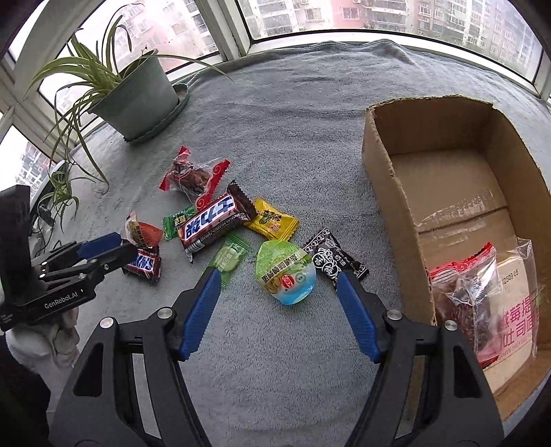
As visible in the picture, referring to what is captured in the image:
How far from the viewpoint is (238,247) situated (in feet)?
0.577

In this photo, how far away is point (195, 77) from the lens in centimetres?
32.9

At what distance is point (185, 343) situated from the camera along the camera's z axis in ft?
0.202

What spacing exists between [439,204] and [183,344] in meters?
0.199

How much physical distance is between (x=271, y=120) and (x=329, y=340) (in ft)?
0.755

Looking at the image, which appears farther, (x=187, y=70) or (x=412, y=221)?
(x=187, y=70)

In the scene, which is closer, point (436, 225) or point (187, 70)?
point (436, 225)

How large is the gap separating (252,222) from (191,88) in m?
0.322

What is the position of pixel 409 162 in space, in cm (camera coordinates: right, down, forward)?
(12.3, -5.1, 16.4)

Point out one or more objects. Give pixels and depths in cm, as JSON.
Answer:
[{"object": "black candy", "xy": [332, 256], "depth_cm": 14.7}, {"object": "cardboard box", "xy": [389, 193], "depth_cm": 12.0}, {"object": "yellow packet", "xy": [272, 224], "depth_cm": 17.0}, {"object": "green jelly cup", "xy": [286, 272], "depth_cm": 14.1}]

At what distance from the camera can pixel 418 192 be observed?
15.2 cm

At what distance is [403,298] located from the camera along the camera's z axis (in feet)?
0.414

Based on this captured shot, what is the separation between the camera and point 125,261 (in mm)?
156

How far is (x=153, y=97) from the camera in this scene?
247 mm

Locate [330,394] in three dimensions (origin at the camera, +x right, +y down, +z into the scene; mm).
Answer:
(40, 132, 113)

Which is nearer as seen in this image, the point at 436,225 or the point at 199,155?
the point at 436,225

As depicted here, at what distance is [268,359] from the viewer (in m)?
0.135

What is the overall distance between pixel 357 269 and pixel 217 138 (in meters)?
0.213
